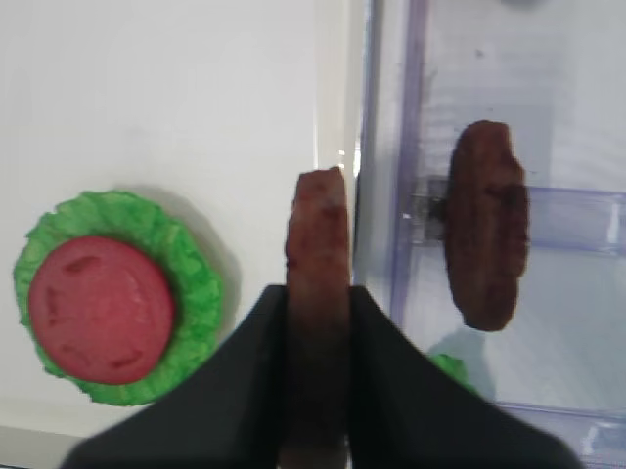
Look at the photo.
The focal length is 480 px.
> Tell me the distance from the viewpoint to the dark-brown meat patty @ <318, 230>.
[A] 4.0 in [B] 2.1 in
[A]
> Tell me the distance from the viewpoint to the point at <387, 290>.
[A] 18.4 in [B] 11.0 in [C] 30.9 in [D] 6.6 in
[B]
> Tell me the distance from the viewpoint to the point at <582, 24>.
[A] 17.5 in [B] 3.0 in [C] 5.4 in [D] 9.7 in
[D]
> Tell me the distance from the viewpoint to the point at <72, 163>.
[A] 11.0 in [B] 5.7 in
[A]
> Tell me the distance from the viewpoint to the point at <301, 102>.
[A] 7.1 in [B] 4.9 in [C] 10.4 in
[C]
